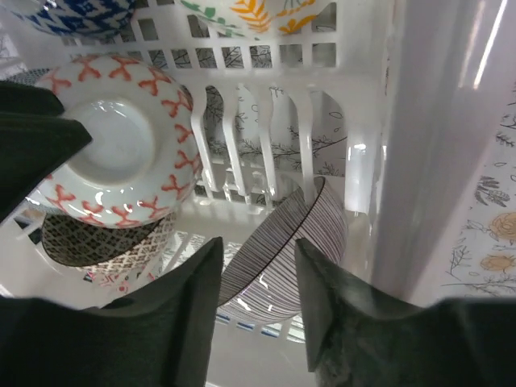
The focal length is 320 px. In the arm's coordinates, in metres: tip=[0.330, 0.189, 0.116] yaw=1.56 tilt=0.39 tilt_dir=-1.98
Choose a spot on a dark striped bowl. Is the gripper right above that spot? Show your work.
Dark striped bowl: at (259, 288)
Spot straight below the gripper: (316, 126)
Error right in the image ≈ 0.003 m
Error up in the image ≈ -0.028 m
Image right, in the arm's axes = (cos(yaw), sin(yaw)) = (cos(1.56), sin(1.56)) = (0.011, 1.000)
Image up, in the arm's axes = (-sin(yaw), cos(yaw)) = (-1.000, 0.011)
Move = error right × image right + error up × image up = 0.003 × (0.011, 1.000) + (-0.028) × (-1.000, 0.011) = (0.028, 0.003) m
Target = tip + move = (0.330, 0.189) + (0.028, 0.003) = (0.358, 0.192) m
Length of the move = √(0.028² + 0.003²) = 0.028 m
Lined up (within 0.02 m)? 0.028 ≥ 0.02, so no
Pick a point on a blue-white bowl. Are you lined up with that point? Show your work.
Blue-white bowl: at (95, 19)
Spot straight below the gripper: (316, 126)
Error right in the image ≈ -0.130 m
Error up in the image ≈ 0.071 m
Image right, in the arm's axes = (cos(yaw), sin(yaw)) = (cos(1.56), sin(1.56)) = (0.011, 1.000)
Image up, in the arm's axes = (-sin(yaw), cos(yaw)) = (-1.000, 0.011)
Move = error right × image right + error up × image up = -0.130 × (0.011, 1.000) + 0.071 × (-1.000, 0.011) = (-0.072, -0.129) m
Target = tip + move = (0.330, 0.189) + (-0.072, -0.129) = (0.258, 0.060) m
Length of the move = √((-0.072)² + (-0.129)²) = 0.148 m
Lined up (within 0.02 m)? 0.148 ≥ 0.02, so no
